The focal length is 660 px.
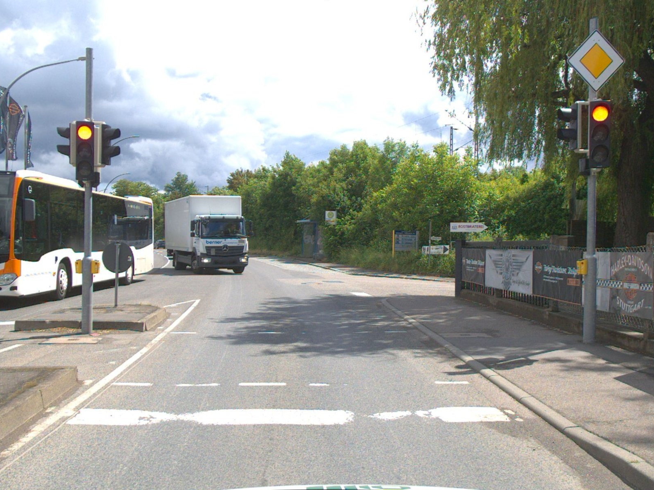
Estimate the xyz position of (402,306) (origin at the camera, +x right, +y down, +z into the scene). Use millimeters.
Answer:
(1675, 1302, 14669)

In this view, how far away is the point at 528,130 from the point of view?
750 inches

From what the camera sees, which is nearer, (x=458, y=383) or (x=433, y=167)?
(x=458, y=383)

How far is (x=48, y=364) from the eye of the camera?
7.93 metres

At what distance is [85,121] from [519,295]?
844 cm

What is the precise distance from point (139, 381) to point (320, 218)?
39.7m

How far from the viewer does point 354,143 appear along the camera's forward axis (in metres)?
51.9

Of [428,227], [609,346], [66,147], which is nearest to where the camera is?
[609,346]

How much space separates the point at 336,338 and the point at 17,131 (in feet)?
91.0

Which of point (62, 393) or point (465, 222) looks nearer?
point (62, 393)

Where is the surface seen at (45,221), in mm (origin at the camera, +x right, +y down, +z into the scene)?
(-6699, -527, 15702)

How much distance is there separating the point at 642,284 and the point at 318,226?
39.3 m

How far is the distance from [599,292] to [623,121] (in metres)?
10.4

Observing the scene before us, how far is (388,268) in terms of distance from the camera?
35.5m

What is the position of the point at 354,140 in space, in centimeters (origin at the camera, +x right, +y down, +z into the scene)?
(221, -791, 5216)

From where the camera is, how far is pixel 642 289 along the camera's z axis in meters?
8.49

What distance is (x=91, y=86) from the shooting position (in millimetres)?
10203

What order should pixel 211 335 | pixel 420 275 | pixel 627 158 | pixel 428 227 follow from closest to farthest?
1. pixel 211 335
2. pixel 627 158
3. pixel 420 275
4. pixel 428 227

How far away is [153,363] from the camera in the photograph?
8114 millimetres

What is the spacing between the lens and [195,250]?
30.2 metres

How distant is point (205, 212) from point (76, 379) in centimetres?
2515

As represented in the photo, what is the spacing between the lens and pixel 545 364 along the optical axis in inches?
303
